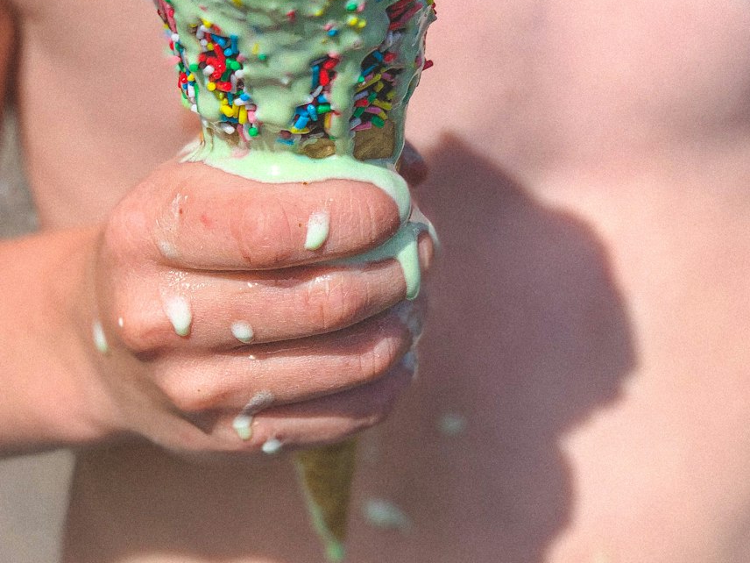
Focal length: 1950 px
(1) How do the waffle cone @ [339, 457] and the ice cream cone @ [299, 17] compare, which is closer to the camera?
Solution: the ice cream cone
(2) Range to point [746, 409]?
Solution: 20.8 inches
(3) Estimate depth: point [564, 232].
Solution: 19.9 inches
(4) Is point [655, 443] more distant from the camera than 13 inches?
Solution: yes
